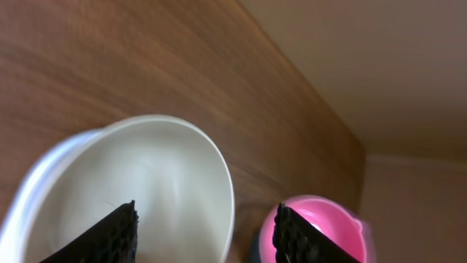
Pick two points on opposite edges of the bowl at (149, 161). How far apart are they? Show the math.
True size ≈ 17.5 cm
Edges: (19, 192), (233, 193)
Size in the image = sqrt((233 - 19)^2 + (193 - 192)^2) = 214 px
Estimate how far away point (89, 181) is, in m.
0.217
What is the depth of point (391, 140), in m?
0.713
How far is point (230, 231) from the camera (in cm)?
24.4
